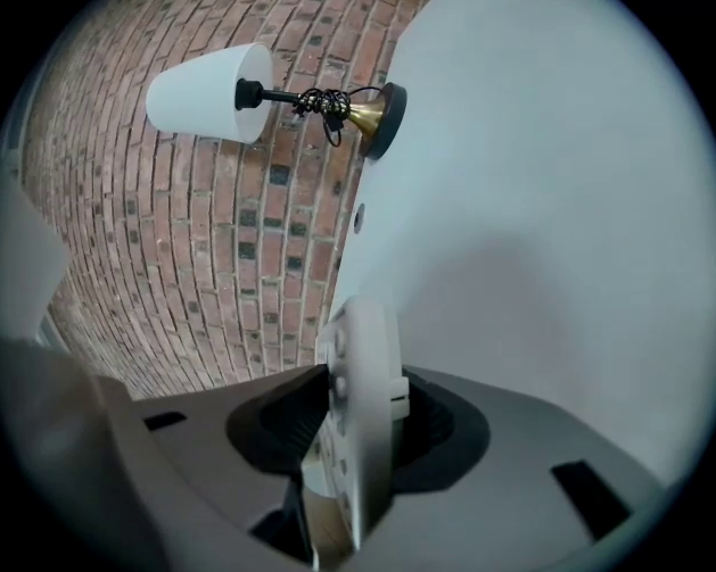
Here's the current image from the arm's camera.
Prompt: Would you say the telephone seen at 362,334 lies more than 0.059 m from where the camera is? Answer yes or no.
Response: Yes

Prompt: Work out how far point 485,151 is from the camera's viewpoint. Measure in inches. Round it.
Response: 3 in

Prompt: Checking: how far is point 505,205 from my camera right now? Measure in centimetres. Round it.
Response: 7 cm

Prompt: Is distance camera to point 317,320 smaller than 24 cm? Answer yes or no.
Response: No

